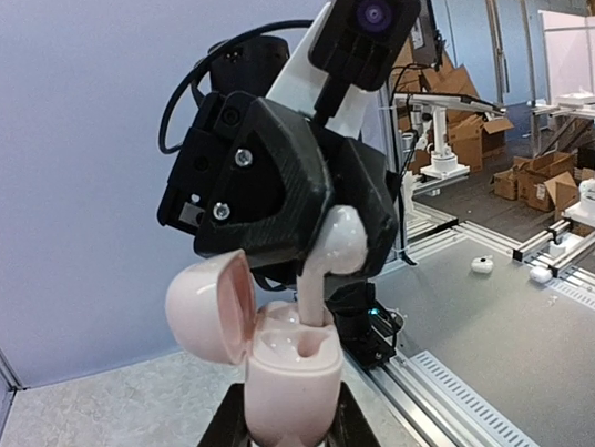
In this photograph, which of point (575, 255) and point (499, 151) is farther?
point (499, 151)

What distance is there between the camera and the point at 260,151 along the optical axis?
12.9cm

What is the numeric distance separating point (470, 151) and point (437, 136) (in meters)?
2.740

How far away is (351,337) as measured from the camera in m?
0.667

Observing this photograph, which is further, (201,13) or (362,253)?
(201,13)

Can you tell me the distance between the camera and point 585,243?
2.520 ft

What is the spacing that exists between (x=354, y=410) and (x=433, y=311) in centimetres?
70.8

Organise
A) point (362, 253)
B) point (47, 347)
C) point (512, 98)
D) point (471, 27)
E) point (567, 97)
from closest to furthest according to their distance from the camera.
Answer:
point (362, 253)
point (47, 347)
point (567, 97)
point (471, 27)
point (512, 98)

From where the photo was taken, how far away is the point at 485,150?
4.054 m

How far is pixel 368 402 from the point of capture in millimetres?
545

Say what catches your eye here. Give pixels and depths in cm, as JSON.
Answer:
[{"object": "whitish earbud", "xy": [334, 249], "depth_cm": 8.0}, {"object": "pink case", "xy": [287, 382], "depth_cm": 6.6}]

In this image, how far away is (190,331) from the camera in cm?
7.2

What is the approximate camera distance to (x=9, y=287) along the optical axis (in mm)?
633

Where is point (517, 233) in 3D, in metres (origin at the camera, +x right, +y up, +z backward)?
(1.607, -0.089, -2.433)

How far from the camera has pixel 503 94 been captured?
171.51 inches

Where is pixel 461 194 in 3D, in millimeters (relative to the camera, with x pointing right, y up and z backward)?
(1550, 259, -3330)

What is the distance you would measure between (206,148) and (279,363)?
0.104 m

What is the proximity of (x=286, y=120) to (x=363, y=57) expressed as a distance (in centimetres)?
5.5
